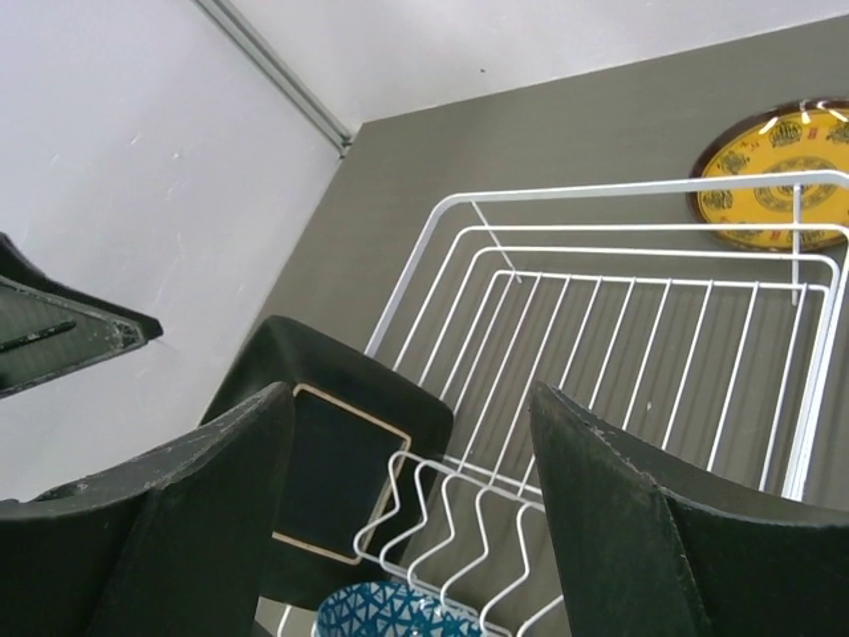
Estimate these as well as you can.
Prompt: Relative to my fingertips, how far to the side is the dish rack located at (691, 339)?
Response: right 213 mm

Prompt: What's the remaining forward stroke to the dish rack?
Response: 168 mm

